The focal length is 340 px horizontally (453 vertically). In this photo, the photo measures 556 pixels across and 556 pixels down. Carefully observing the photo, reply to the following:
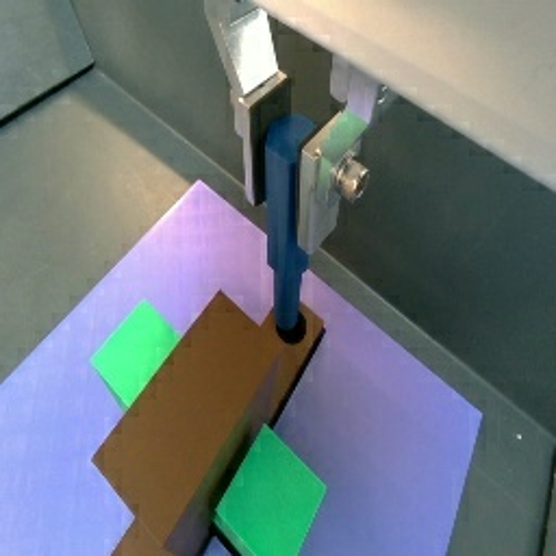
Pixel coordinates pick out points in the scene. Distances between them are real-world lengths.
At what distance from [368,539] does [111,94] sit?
1.330 ft

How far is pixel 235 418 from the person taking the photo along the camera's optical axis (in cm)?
11.1

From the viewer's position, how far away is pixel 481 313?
0.840 ft

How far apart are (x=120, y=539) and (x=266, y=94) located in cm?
15.9

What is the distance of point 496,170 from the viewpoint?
0.217 meters

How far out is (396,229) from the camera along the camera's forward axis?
10.65 inches

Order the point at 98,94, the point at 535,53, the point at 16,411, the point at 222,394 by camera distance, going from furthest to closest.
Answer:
the point at 98,94, the point at 16,411, the point at 222,394, the point at 535,53

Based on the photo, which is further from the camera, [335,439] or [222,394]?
[335,439]

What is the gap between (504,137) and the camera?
61mm

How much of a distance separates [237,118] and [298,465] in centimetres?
10.3

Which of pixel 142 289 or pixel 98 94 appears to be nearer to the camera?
pixel 142 289

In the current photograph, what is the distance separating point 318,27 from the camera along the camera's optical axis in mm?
79

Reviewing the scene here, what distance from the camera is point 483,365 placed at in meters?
0.269

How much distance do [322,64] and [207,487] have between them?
228 millimetres

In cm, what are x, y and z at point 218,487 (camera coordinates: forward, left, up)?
(12.7, 2.0, -5.9)

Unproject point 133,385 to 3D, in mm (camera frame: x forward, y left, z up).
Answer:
(138, 56, -33)

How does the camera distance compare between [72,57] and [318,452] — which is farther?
[72,57]

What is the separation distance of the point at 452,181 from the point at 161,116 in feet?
0.960

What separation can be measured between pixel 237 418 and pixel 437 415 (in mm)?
143

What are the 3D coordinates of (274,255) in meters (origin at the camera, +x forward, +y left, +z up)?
(0.164, -0.001, 0.008)

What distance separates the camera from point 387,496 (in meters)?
0.179

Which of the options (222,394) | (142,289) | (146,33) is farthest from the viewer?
(146,33)

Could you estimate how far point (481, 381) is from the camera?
0.272 m
